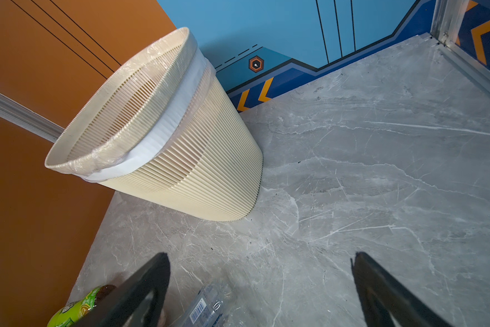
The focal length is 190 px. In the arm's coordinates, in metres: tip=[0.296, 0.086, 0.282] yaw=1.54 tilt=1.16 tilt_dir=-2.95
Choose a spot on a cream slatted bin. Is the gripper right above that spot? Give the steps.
Cream slatted bin: at (187, 171)
Where the gripper would land: (338, 289)
Offset right in the picture ≈ -0.148 m
Offset up in the picture ≈ 0.130 m
Picture right, in the arm's axes = (cos(yaw), sin(yaw)) = (cos(1.54), sin(1.54)) = (0.031, 1.000)
Picture up, in the arm's axes = (-sin(yaw), cos(yaw)) = (-1.000, 0.031)
Move = offset right * picture right + offset up * picture up = -0.148 * (0.031, 1.000) + 0.130 * (-1.000, 0.031) = (-0.135, -0.144) m
Goal = tip + move = (0.296, 0.086) + (-0.135, -0.144) = (0.161, -0.058) m
Length of the move = sqrt((-0.135)^2 + (-0.144)^2) = 0.197 m
Lined up (within 0.02 m)? 0.197 >= 0.02, so no
